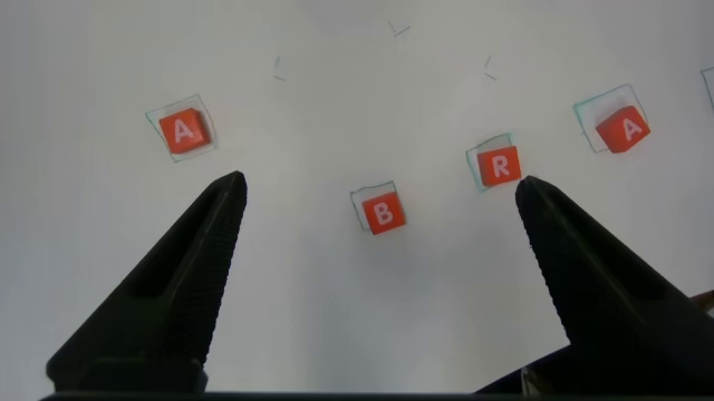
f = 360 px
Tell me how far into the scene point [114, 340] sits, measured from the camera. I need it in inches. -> Approx. 2.6 inches.
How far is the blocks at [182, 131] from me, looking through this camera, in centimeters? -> Approx. 29.7 centimeters.
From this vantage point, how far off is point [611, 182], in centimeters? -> Approx. 32.6 centimeters.
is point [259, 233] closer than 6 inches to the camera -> No.
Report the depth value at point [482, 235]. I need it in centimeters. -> Approx. 32.4 centimeters.
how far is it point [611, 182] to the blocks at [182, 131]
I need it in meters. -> Approx. 0.381 meters.
